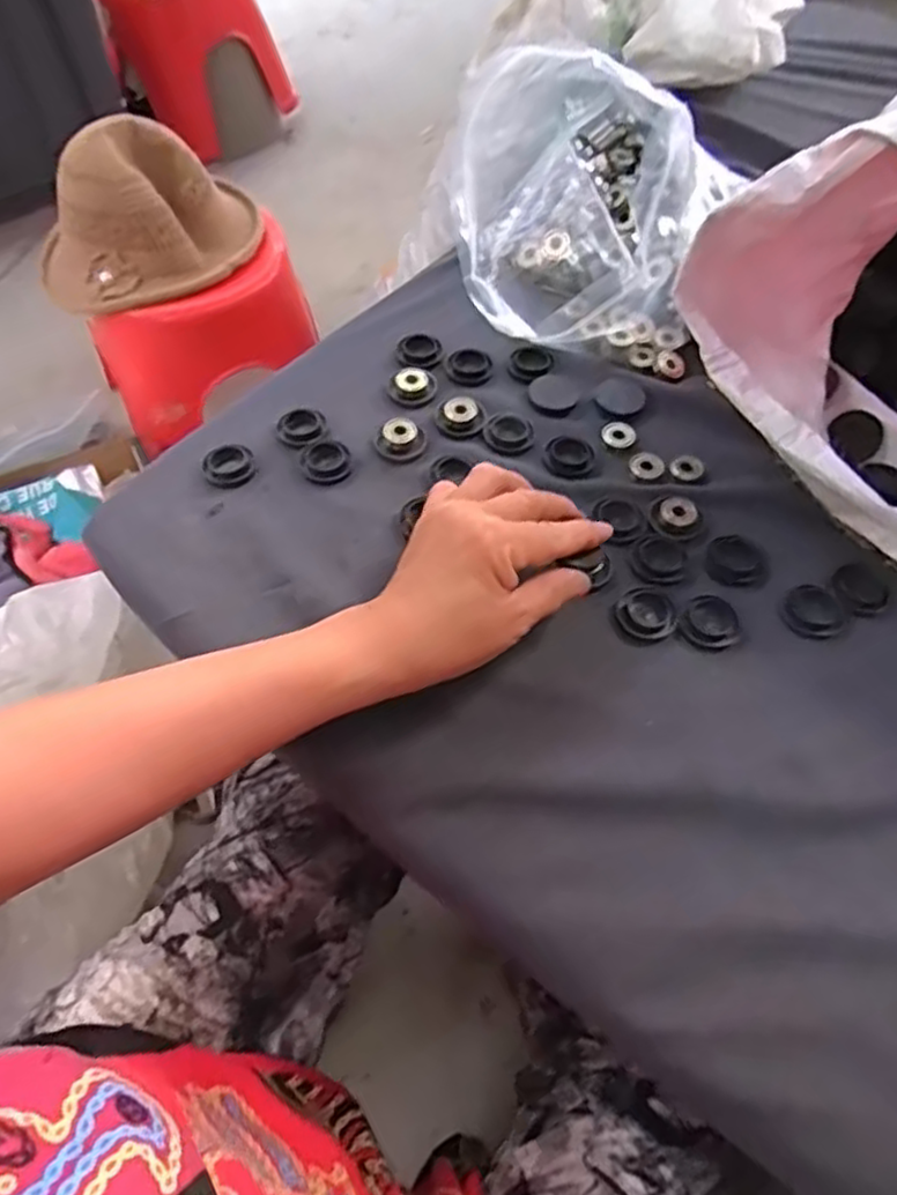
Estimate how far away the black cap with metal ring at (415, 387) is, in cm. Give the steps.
Opposite edges: (388, 387), (436, 387)
Real size ≈ 3.2 cm
Size in the image = 436 - 388 = 48 px
Focal length ≈ 790 px
Depth = focal length * real size / size in the image = 790 * 3.2 / 48 = 52.7 cm
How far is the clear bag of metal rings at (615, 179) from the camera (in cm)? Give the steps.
Opposite edges: (586, 48), (586, 344)
Real size ≈ 20.9 cm
Size in the image = 344 - 48 = 296 px
Depth = focal length * real size / size in the image = 790 * 20.9 / 296 = 55.8 cm
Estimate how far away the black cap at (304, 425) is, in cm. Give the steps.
Opposite edges: (276, 427), (327, 427)
Real size ≈ 3.3 cm
Size in the image = 327 - 276 = 51 px
Depth = focal length * real size / size in the image = 790 * 3.3 / 51 = 51.1 cm
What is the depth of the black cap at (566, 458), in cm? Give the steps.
Opposite edges: (544, 458), (594, 458)
Real size ≈ 3.2 cm
Size in the image = 594 - 544 = 50 px
Depth = focal length * real size / size in the image = 790 * 3.2 / 50 = 50.6 cm
